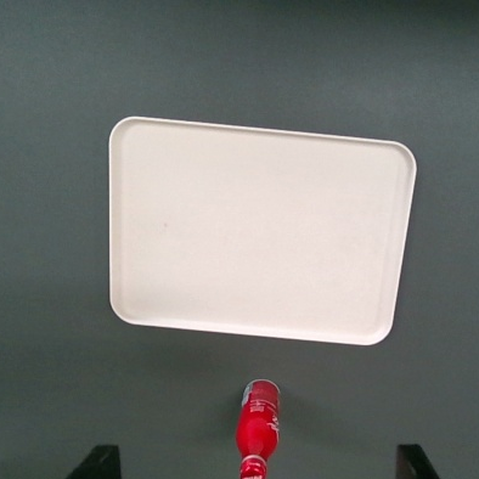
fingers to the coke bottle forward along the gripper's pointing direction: 378 millimeters
